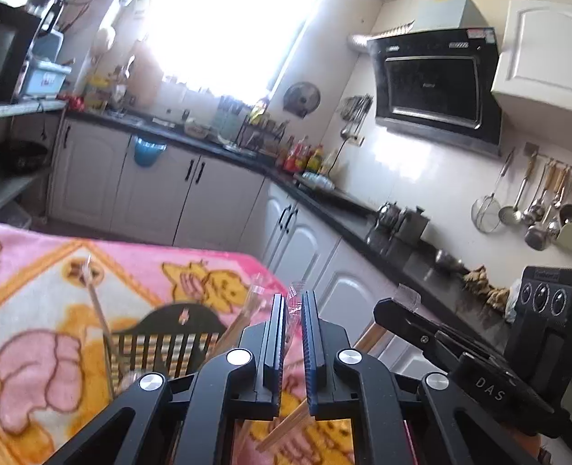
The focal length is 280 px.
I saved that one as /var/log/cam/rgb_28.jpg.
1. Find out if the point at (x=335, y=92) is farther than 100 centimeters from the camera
yes
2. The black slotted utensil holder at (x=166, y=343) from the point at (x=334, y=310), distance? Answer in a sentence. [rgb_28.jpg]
My estimate is 73.7 centimeters.
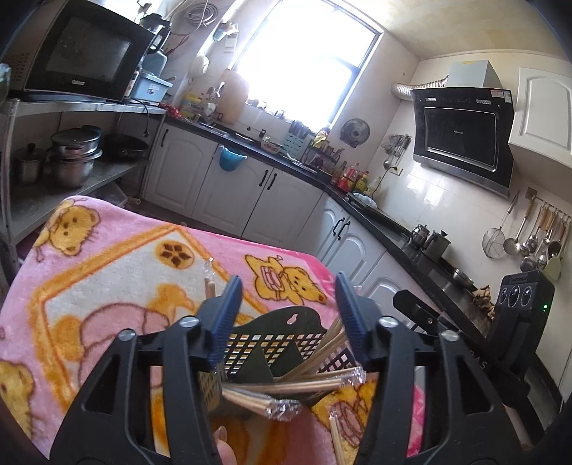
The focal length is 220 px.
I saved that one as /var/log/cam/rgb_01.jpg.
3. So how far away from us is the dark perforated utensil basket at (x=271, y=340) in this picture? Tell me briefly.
23.3 centimeters or so.
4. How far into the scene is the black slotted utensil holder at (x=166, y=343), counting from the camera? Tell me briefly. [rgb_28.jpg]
27.2 centimeters.
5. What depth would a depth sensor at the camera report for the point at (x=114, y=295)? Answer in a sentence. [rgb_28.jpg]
I'd say 42.2 centimeters.
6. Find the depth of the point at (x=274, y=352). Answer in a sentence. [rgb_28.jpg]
It's 8.1 centimeters away.
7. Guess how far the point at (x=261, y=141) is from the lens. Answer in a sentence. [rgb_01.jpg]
The camera is 183.8 centimeters from the point at (x=261, y=141).
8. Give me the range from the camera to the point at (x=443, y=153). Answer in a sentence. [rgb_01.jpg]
The camera is 115.8 centimeters from the point at (x=443, y=153).
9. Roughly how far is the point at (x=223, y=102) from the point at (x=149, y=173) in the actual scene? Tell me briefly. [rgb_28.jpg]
Roughly 84.9 centimeters in a straight line.
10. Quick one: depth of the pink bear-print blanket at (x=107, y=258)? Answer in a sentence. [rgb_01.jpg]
Its depth is about 30.7 centimeters.
